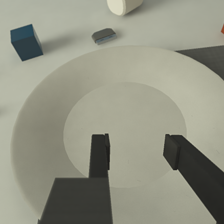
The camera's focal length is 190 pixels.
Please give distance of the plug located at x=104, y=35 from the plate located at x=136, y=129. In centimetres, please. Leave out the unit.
17.0
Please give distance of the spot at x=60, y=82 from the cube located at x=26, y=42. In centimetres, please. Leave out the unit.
9.7
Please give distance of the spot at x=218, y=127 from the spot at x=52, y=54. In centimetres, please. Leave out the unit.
24.5
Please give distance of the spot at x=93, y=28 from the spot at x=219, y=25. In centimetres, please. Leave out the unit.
19.1
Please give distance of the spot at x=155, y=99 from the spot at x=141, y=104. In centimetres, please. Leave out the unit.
1.7
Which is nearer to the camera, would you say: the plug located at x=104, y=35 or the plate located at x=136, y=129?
plate
